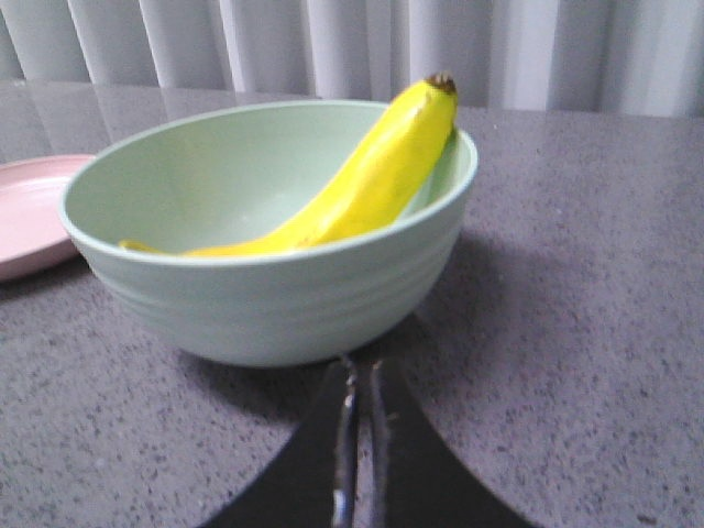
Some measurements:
Operator: From this vantage point, how far off is the banana at <363, 187>? Use mm.
Robot: 281 millimetres
Operator: Estimate, in the real 3D scene, the distance from the bowl at <276, 285> to the banana at <363, 187>. Use mm.
Robot: 108 millimetres
Operator: Tell me if the surface at <274, 118> is beyond 200 millimetres from the camera.
Robot: yes
Operator: Is the bowl at <276, 285> nearer the camera than the surface at <107, 178> is?
Robot: yes
Operator: Less than 230 millimetres from the camera: is that where the surface at <78, 157> is?
Robot: no
Operator: Any idea how far the surface at <371, 191> is from the surface at <327, 201>? Use mm.
Robot: 26 millimetres
Operator: camera to the surface at <371, 191> distance pls
Use mm.
Robot: 280 millimetres
